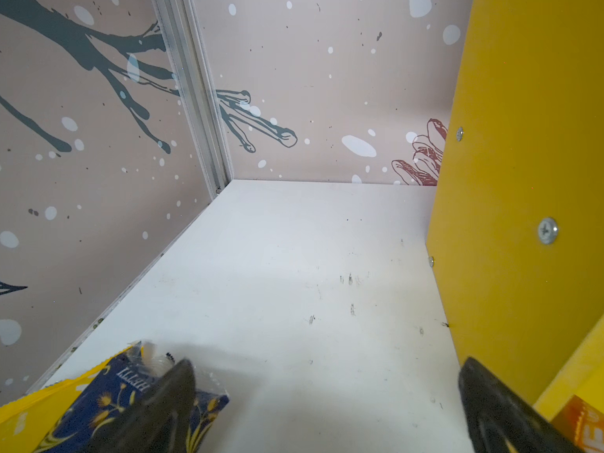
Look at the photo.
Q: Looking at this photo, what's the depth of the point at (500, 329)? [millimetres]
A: Approximately 142 mm
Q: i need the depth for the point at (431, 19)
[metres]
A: Approximately 0.350 m
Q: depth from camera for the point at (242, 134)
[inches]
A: Approximately 19.8 in
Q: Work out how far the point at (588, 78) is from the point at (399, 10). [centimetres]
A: Approximately 35.8 cm
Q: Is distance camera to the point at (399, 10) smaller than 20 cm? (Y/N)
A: N
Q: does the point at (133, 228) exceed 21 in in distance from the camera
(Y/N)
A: N
